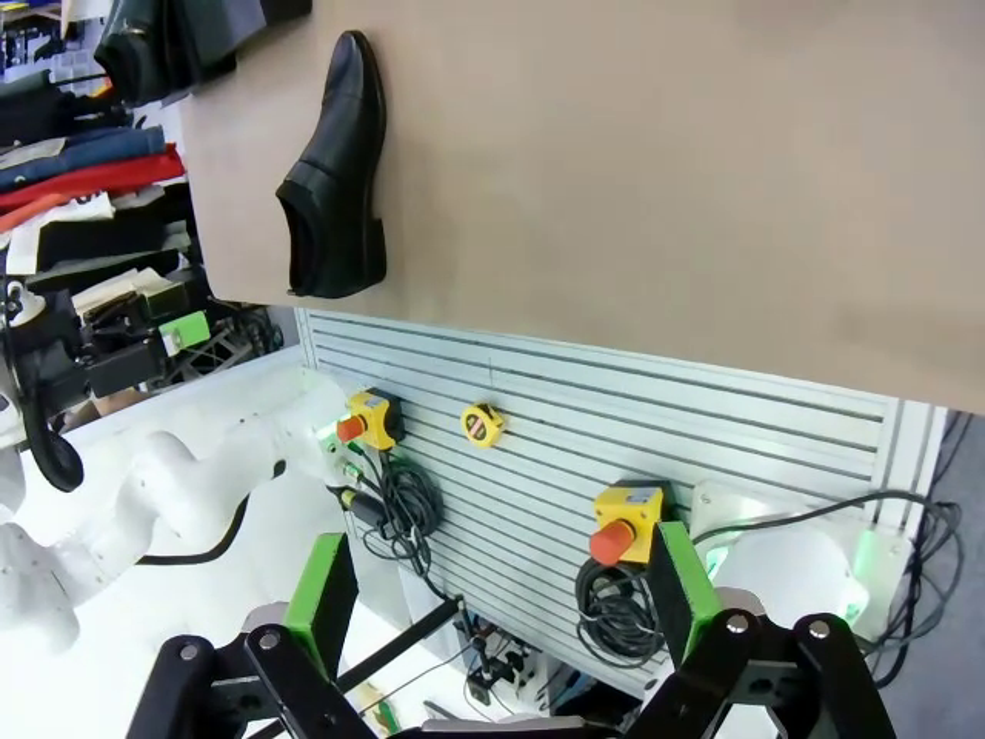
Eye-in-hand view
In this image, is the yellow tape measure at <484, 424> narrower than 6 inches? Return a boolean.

true

